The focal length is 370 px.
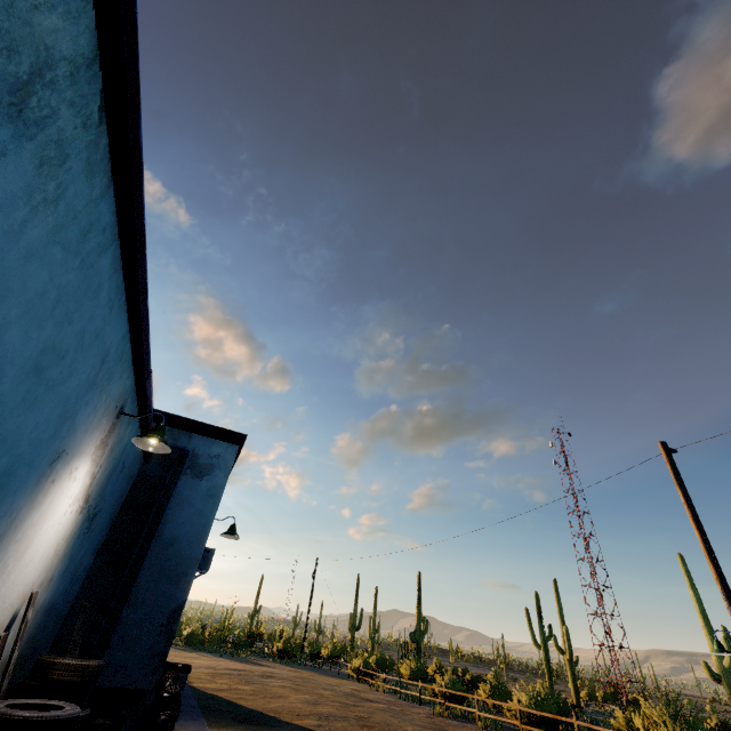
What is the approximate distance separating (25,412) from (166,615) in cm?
522

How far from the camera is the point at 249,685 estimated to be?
14.6m

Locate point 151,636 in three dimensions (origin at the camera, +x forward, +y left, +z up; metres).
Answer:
(5.81, 3.41, -4.31)

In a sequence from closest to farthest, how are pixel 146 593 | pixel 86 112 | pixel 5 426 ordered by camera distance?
1. pixel 86 112
2. pixel 5 426
3. pixel 146 593

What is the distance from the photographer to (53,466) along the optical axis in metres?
3.26

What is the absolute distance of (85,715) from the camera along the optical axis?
3.88 metres

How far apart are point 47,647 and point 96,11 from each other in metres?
7.32

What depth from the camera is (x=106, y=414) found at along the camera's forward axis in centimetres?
412

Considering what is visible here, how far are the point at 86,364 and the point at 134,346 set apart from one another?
957 mm

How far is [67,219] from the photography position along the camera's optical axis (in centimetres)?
224

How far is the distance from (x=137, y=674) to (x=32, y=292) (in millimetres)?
6293

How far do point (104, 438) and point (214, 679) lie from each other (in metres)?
16.9

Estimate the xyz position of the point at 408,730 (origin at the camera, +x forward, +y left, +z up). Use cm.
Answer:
(1024, -120, -1023)

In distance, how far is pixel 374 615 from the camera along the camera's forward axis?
53000 mm

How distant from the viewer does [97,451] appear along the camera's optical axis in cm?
428

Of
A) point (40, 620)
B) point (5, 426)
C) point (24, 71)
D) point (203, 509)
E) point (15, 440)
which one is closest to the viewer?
point (24, 71)

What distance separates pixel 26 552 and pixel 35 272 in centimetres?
285

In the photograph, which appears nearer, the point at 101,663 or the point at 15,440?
the point at 15,440

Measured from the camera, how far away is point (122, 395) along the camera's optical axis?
4.44 m

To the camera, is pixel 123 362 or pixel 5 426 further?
pixel 123 362

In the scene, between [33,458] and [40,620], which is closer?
[33,458]

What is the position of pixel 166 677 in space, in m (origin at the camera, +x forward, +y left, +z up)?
(7.36, 4.02, -6.29)

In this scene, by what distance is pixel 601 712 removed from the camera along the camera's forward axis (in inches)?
1266
